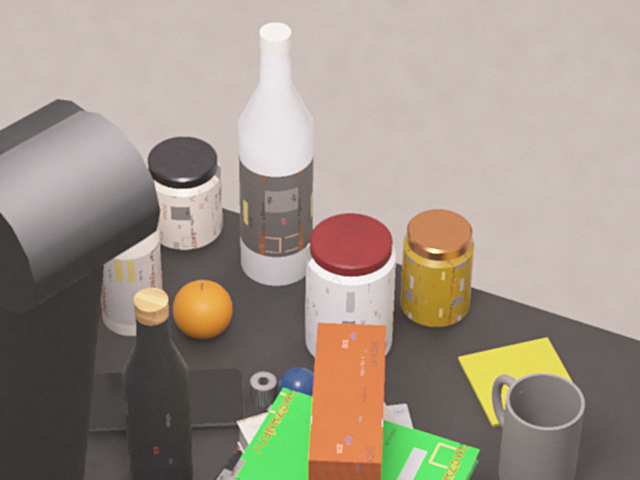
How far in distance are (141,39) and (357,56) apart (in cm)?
38.6

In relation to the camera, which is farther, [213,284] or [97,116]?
[213,284]

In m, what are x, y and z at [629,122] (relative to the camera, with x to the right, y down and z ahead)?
(0.527, -0.200, 3.546)

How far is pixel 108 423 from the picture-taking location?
6.653ft

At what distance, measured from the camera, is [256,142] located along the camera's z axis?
2065 millimetres

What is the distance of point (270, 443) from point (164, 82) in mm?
1760

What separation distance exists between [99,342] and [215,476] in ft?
0.718

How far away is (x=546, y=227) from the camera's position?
3345 millimetres

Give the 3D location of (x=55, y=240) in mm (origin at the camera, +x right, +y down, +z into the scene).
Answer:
(-166, 0, 1311)

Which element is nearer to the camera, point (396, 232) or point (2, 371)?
point (2, 371)

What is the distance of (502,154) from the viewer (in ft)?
11.416

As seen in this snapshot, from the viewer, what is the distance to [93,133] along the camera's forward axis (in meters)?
1.349

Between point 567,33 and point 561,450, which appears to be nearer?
point 561,450

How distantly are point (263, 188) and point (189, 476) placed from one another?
0.310 m

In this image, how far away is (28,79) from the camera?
3619mm

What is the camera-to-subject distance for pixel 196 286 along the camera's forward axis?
2105 millimetres

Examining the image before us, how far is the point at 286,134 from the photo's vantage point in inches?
81.09

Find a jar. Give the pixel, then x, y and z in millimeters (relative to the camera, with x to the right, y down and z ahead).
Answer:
[349,275], at (28, 34, 2007)
